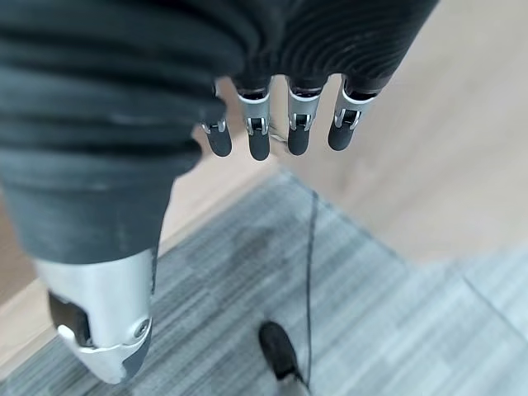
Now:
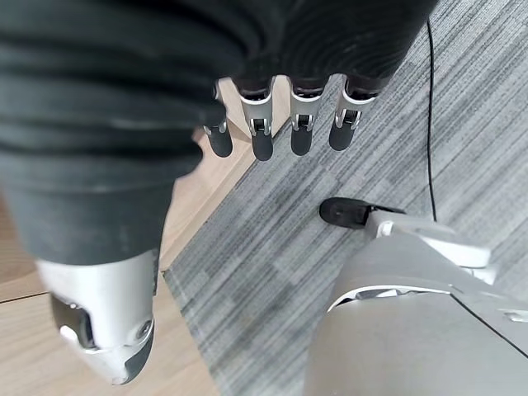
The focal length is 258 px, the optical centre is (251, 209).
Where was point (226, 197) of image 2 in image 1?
hidden
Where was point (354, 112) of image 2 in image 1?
on the gripper
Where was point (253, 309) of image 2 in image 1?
out of view
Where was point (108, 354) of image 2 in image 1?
on the gripper
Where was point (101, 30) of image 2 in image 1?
on the gripper
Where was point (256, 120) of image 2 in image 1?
on the gripper
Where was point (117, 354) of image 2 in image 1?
on the gripper
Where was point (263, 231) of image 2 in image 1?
hidden
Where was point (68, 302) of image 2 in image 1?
on the gripper
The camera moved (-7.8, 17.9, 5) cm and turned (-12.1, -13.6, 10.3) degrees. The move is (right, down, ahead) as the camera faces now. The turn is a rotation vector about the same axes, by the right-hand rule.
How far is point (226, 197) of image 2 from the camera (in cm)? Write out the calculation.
Same point in image 1: hidden, so can't triangulate
Depth by eye ≈ 65.9 cm
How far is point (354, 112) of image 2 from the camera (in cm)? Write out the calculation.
Same point in image 1: it moves with the camera, so can't triangulate
Depth by eye ≈ 14.9 cm
